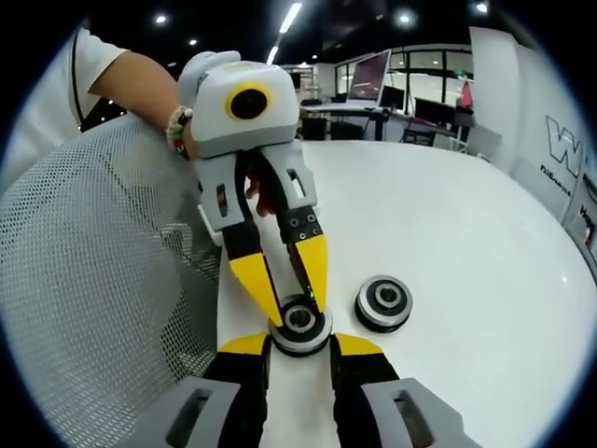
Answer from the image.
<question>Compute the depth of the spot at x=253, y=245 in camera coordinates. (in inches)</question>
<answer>4.7 inches</answer>
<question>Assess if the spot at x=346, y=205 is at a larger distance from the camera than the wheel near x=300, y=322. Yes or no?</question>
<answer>yes</answer>
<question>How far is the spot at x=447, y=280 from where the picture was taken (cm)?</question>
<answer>15.3 centimeters</answer>
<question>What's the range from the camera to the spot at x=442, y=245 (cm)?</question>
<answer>19.0 centimeters</answer>
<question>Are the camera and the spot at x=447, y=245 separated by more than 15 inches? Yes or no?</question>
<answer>no</answer>
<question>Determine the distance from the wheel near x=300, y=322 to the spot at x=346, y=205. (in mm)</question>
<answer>177 millimeters</answer>
